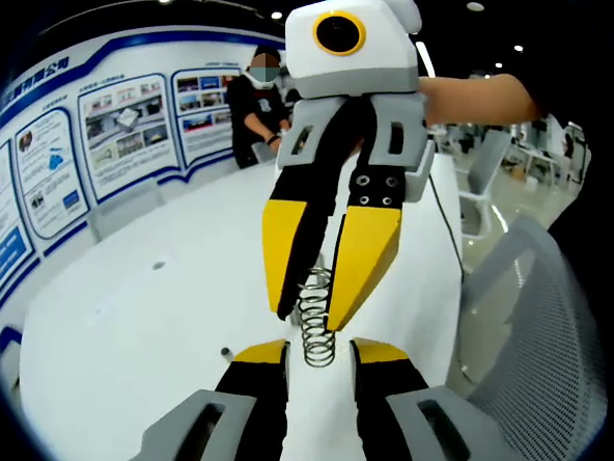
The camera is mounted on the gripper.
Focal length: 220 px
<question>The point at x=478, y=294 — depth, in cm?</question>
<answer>approximately 25.7 cm</answer>
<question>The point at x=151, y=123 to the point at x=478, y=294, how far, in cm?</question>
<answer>approximately 245.5 cm</answer>
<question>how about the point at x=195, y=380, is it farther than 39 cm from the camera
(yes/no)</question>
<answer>no</answer>
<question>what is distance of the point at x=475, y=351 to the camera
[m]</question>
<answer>approximately 0.209 m</answer>
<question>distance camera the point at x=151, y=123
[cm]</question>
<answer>approximately 153.6 cm</answer>
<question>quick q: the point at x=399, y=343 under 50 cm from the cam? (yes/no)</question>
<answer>yes</answer>
